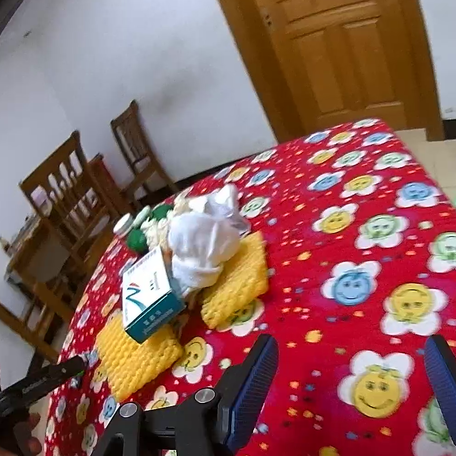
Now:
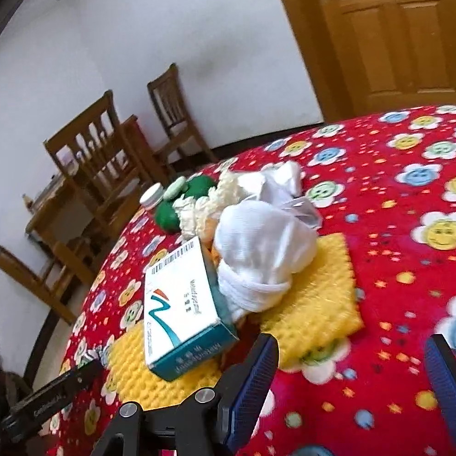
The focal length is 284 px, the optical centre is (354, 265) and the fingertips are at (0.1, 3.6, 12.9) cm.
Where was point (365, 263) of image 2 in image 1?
[277, 251]
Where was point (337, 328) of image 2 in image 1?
[249, 291]
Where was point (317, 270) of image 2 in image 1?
[241, 258]
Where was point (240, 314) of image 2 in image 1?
[188, 291]
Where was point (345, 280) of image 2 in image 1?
[258, 261]
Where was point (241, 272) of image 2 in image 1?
[185, 260]
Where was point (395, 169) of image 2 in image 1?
[309, 180]
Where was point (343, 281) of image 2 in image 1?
[257, 262]
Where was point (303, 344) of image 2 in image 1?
[227, 306]
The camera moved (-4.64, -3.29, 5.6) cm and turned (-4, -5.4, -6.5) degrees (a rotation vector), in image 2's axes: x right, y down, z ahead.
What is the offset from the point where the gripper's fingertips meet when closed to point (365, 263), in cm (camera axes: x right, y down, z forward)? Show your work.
In image 1: (277, 251)
Lens distortion: small
With the camera's turn undone = (277, 251) rotated by (4, 5.4, 6.5) degrees = (308, 225)
Disparity in x = 308 - 365 = -57 px
Pixels from centre = 308 - 354 = -46 px
Depth = (focal length × move right - pixels from centre × move ahead) / disparity = (284 × (-4.64) - (-46) × 5.6) / (-57) = (-1317.76 - (-257.6)) / (-57) = -1060.16 / (-57) = 18.6 cm
Right of the camera = (x - centre x) × depth / focal length = (365 - 354) × 18.6 / 284 = 0.7 cm
Down from the camera = (y - centre y) × depth / focal length = (263 - 265) × 18.6 / 284 = -0.1 cm
Offset = (right, down, depth) - fingertips = (0.7, -0.1, 18.6) - (0.1, 3.6, 12.9) = (0.6, -3.7, 5.7) cm
Between the fingers? no
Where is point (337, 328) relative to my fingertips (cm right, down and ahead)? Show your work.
In image 1: (249, 291)
Lens distortion: small
With the camera's turn undone = (249, 291) rotated by (4, 5.4, 6.5) degrees = (278, 260)
Disparity in y = 260 - 328 = -68 px
Pixels from centre = 260 - 265 = -5 px
Depth = (focal length × move down - pixels from centre × move ahead) / disparity = (284 × (-3.29) - (-5) × 5.6) / (-68) = (-934.36 - (-28)) / (-68) = -906.36 / (-68) = 13.3 cm
Right of the camera = (x - centre x) × depth / focal length = (337 - 354) × 13.3 / 284 = -0.8 cm
Down from the camera = (y - centre y) × depth / focal length = (328 - 265) × 13.3 / 284 = 3.0 cm
Offset = (right, down, depth) - fingertips = (-0.8, 3.0, 13.3) - (0.1, 3.6, 12.9) = (-0.9, -0.6, 0.4) cm
Between the fingers? maybe
